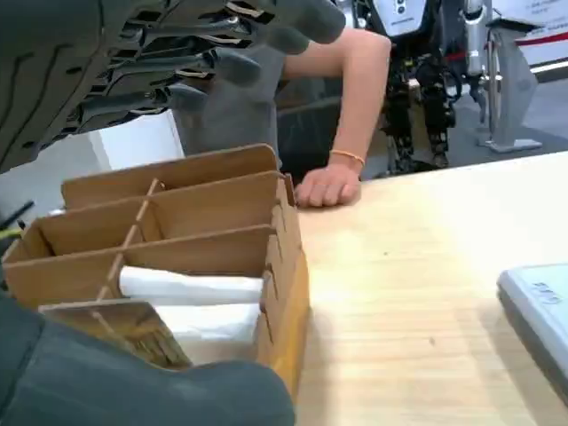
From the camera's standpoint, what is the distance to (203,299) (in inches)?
7.76

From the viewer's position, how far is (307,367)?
239 millimetres

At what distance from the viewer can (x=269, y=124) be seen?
2.202 feet

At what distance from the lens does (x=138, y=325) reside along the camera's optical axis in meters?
0.143

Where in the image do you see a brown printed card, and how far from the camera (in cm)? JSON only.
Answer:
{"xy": [133, 327], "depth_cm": 14.4}

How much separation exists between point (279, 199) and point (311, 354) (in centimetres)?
10.3

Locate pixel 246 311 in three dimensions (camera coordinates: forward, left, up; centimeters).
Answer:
(18.5, 1.8, -4.7)

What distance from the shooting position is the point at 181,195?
252 millimetres

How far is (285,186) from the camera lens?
0.248 metres

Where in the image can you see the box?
(204, 204)

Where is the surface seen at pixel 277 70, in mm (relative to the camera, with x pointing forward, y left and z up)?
(596, 11, 219)

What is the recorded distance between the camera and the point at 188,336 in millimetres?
181

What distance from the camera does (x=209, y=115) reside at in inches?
24.95
